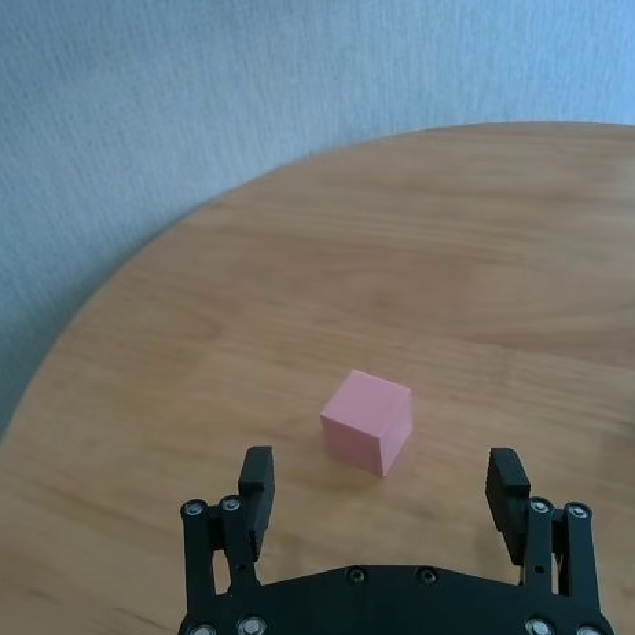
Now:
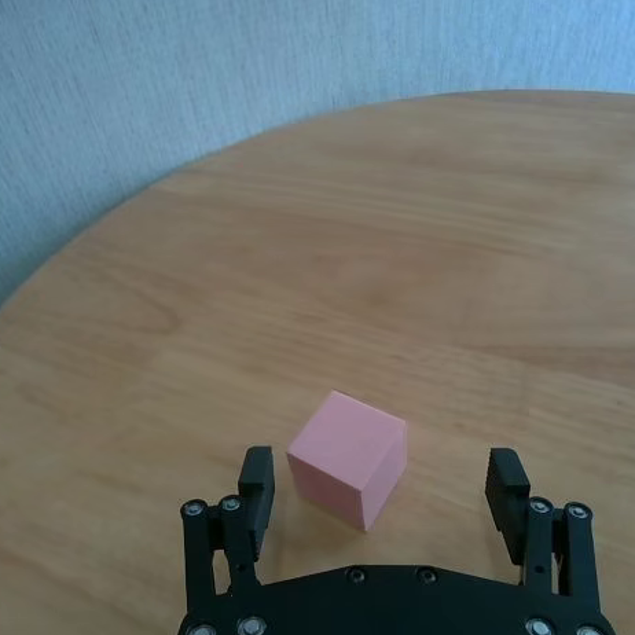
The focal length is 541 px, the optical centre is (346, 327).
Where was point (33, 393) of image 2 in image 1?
[105, 391]
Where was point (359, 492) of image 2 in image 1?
[378, 439]
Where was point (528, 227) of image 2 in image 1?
[505, 239]
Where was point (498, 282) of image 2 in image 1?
[481, 285]
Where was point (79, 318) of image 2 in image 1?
[134, 330]
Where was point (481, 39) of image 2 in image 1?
[461, 79]
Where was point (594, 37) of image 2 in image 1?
[563, 71]
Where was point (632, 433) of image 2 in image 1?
[590, 395]
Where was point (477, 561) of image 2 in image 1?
[471, 493]
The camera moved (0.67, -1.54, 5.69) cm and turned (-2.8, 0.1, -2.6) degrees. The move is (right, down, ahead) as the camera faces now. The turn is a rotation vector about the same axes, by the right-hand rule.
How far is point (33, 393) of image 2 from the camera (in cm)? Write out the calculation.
Match in image 1: (105, 391)
Lens distortion: small
With the camera's turn undone = (105, 391) rotated by (2.8, -0.1, 2.6) degrees = (103, 353)
Shift in x = 103 - 33 = 70 px
Pixels from centre = 103 - 346 = -243 px
Depth = (focal length * move right - pixels from centre * move ahead) / shift = (541 * 0.67 - (-243) * 5.69) / 70 = (362.47 - (-1382.67)) / 70 = 1745.14 / 70 = 24.9 cm
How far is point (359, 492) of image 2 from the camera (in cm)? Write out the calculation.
Match in image 1: (378, 439)
Lens distortion: small
With the camera's turn undone = (378, 439) rotated by (2.8, -0.1, 2.6) degrees = (372, 413)
Shift in y = 413 - 492 = -79 px
Pixels from centre = 413 - 327 = 86 px
Depth = (focal length * move down - pixels from centre * move ahead) / shift = (541 * (-1.54) - 86 * 5.69) / (-79) = (-833.14 - 489.34) / (-79) = -1322.48 / (-79) = 16.7 cm
